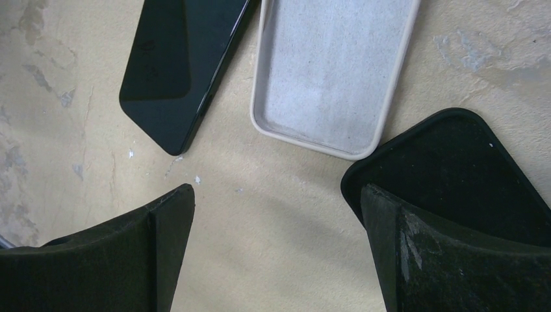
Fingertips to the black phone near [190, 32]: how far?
0.112m
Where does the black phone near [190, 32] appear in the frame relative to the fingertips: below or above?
above
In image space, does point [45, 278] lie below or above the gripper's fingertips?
below
